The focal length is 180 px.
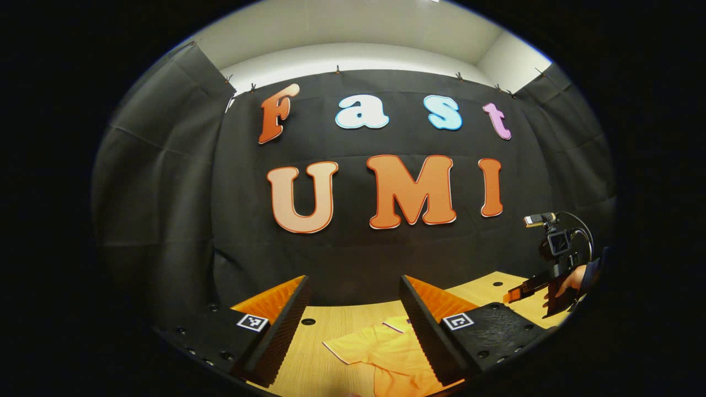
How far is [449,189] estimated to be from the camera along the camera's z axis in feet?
2.29

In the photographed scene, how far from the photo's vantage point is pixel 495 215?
0.66m

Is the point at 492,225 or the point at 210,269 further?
the point at 492,225

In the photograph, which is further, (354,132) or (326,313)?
(354,132)

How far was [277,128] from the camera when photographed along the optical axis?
2.319ft

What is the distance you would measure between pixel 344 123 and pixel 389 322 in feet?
3.04

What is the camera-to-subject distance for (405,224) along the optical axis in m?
0.70

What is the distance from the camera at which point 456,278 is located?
691mm

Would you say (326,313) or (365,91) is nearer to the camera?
(326,313)

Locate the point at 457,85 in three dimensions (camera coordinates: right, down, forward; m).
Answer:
(0.672, -0.858, 0.736)

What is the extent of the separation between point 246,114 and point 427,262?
123.3 cm

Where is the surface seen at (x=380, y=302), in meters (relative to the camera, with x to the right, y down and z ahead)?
(0.123, 0.517, 0.674)

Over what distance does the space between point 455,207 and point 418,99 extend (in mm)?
653

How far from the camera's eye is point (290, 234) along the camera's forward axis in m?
0.67

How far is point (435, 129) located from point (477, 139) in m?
0.27

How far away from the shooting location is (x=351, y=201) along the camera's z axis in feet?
2.29

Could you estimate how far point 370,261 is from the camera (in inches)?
27.02

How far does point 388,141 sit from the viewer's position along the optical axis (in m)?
0.73

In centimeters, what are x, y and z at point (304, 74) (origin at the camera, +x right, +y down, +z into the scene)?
(-29.3, -88.3, 76.8)

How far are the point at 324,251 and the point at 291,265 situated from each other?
0.16m

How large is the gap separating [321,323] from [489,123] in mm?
1432
